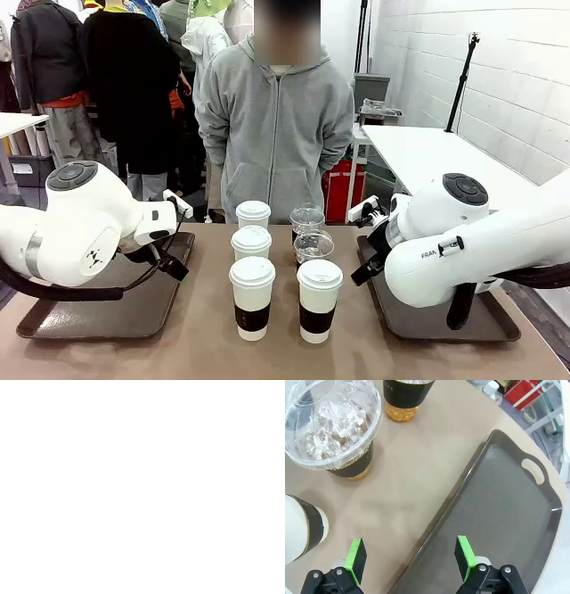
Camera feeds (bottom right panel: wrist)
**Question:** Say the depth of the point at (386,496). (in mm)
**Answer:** Approximately 245 mm

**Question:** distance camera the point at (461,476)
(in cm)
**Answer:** Approximately 28.3 cm

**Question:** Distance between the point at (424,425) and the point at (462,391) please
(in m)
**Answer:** Approximately 0.147 m

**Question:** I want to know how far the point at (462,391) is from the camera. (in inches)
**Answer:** Approximately 12.6 in

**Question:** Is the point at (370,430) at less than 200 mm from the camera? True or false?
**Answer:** True

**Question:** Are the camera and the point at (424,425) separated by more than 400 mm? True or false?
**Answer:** False

